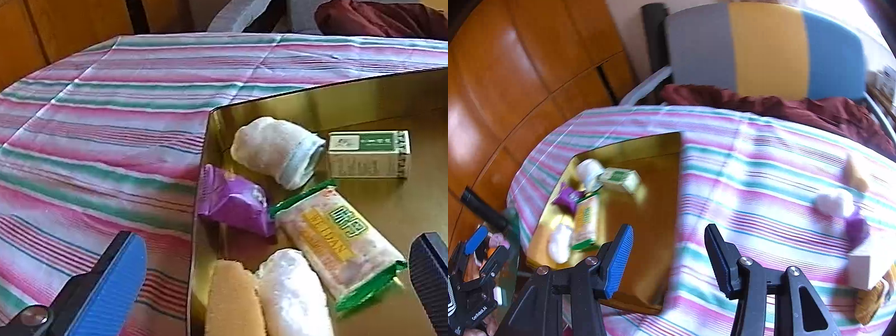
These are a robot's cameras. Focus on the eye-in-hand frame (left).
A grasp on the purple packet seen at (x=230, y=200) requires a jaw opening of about 56 mm.
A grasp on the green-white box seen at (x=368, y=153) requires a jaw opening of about 42 mm.
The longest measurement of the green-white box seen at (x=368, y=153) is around 72 mm.
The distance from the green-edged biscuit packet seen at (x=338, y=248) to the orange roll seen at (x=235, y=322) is 97 mm.
